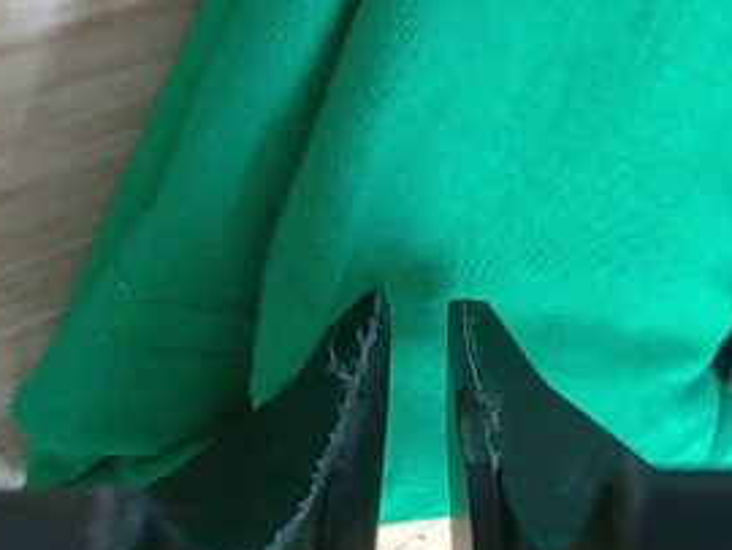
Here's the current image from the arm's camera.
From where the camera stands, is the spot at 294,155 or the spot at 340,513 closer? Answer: the spot at 340,513
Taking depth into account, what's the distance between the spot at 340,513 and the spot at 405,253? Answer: approx. 7.3 centimetres
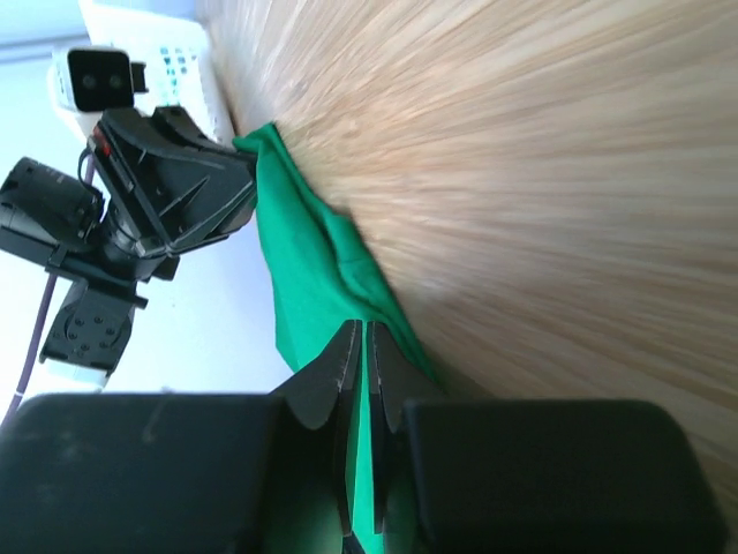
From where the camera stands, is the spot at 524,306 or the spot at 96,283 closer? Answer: the spot at 524,306
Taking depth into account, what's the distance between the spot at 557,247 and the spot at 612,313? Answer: approx. 1.3 centimetres
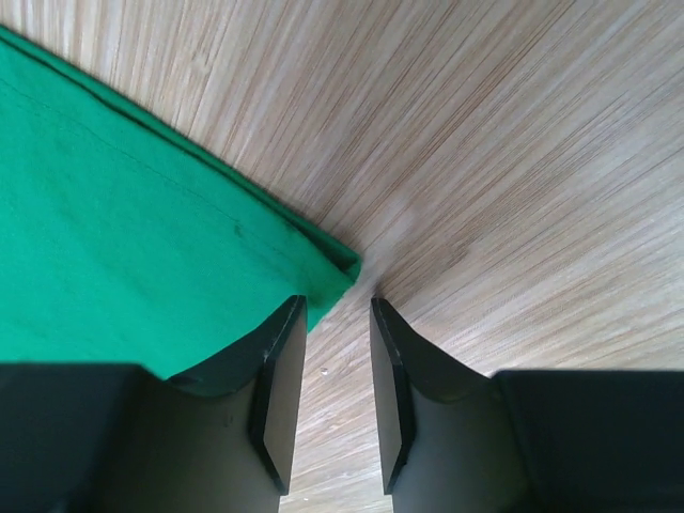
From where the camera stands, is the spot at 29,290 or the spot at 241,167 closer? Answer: the spot at 241,167
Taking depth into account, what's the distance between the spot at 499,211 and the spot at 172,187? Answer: approx. 10.7 centimetres
